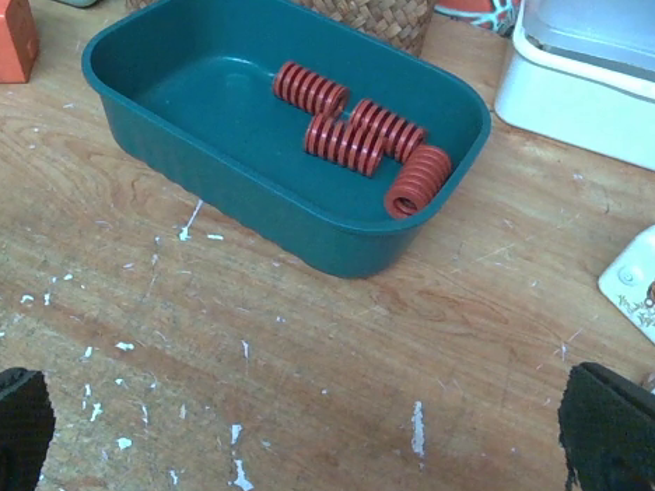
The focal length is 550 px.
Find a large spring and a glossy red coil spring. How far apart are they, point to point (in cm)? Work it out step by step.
Large spring: pixel (353, 147), depth ≈ 36.4 cm
Glossy red coil spring: pixel (403, 136), depth ≈ 37.5 cm
Offset across the image ≈ 3.7 cm
Depth offset = 37.5 - 36.4 = 1.1 cm
Straight-line distance = sqrt(offset across the image^2 + depth offset^2) = sqrt(3.7^2 + 1.1^2) = 3.9 cm
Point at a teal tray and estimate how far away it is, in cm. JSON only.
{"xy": [182, 73], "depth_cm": 42.4}
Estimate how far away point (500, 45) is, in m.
0.523
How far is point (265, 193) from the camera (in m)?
0.287
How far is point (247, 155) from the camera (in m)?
0.381
